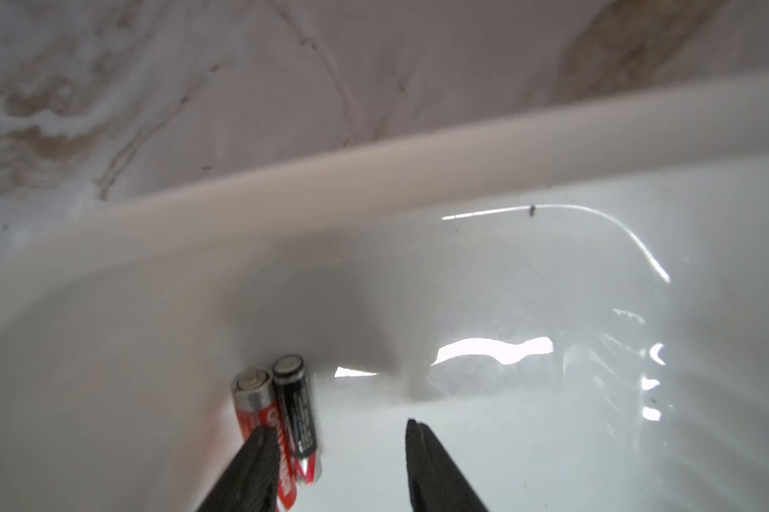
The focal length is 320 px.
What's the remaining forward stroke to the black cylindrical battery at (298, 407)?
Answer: 11 millimetres
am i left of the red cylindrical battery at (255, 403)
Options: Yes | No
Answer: No
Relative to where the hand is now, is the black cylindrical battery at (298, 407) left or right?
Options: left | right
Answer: left
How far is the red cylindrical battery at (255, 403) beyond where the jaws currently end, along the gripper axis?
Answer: 10 millimetres
